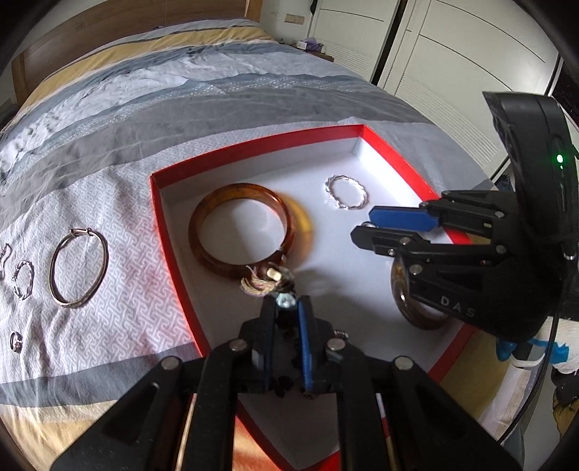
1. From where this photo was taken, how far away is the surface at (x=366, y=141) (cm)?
It's 20.5 centimetres away.
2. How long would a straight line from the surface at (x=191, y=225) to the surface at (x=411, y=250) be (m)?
I get 0.139 metres.
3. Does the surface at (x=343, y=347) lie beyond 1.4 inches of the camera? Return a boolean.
True
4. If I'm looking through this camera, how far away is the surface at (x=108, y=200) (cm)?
Around 14.6 centimetres.
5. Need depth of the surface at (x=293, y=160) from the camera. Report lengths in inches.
It's about 7.4 inches away.
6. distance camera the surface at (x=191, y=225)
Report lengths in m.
Its depth is about 0.141 metres.
